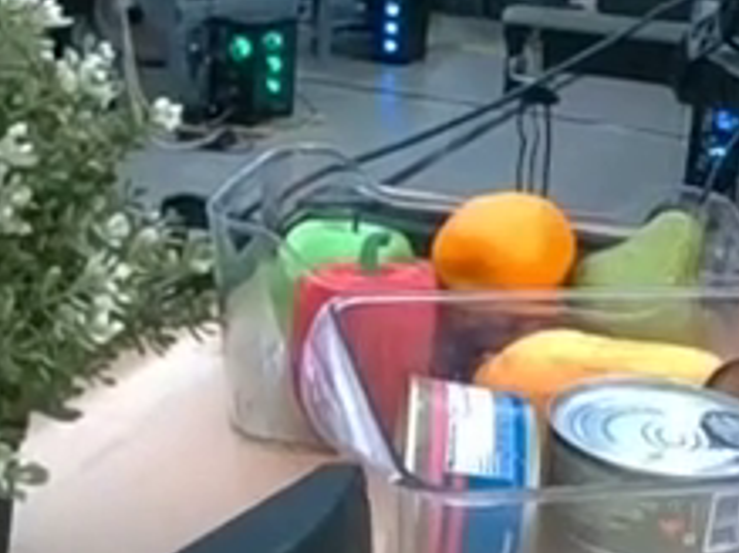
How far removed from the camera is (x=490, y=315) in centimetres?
49.6

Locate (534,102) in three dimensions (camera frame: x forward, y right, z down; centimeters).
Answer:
(133.5, 20.5, -21.3)

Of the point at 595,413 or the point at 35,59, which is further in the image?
the point at 595,413

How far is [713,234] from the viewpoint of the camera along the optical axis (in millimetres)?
613

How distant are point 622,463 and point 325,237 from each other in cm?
24.9

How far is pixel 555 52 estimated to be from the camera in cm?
129.4

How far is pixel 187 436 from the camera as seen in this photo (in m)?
0.535

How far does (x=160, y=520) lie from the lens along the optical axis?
46.4 centimetres

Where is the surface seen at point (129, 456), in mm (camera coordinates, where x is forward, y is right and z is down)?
(514, -105, 81)

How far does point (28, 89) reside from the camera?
34.4 centimetres

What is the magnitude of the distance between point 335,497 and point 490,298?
1.323 ft

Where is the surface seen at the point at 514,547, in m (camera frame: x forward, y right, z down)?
(0.304, 0.041, 0.077)

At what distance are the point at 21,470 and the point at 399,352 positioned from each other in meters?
0.206

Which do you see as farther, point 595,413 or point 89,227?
point 595,413

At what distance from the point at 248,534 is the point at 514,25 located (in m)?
1.299

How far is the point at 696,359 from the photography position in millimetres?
502

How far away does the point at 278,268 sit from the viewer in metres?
0.518

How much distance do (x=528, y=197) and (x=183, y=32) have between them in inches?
172.40

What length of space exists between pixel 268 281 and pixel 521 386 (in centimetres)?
12.7

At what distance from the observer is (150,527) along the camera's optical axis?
45.8cm
